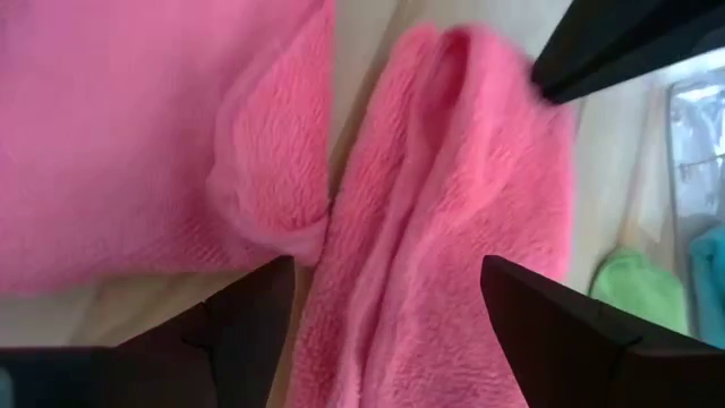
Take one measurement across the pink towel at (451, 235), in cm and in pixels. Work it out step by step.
True size ≈ 9.1 cm
Edge pixels: (335, 202), (566, 269)
Size in pixels = sqrt((566 - 335)^2 + (269 - 202)^2) = 241 px
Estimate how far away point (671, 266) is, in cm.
28.9
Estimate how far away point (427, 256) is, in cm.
12.1
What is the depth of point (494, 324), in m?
0.104
